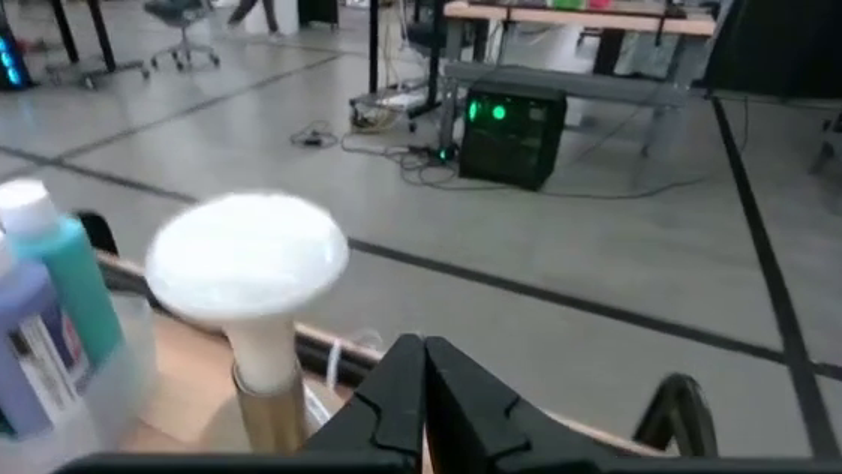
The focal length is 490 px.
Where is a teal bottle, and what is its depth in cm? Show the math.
Pixel: (45, 234)
Endpoints: (9, 183), (120, 343)
Size in pixels = sqrt((120 - 9)^2 + (343 - 183)^2) = 195 px
True size ≈ 11.7 cm
Depth = focal length * true size / size in pixels = 490 * 11.7 / 195 = 29.4 cm
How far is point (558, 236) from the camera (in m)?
2.257
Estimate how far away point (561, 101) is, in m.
2.448
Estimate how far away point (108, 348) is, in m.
0.319
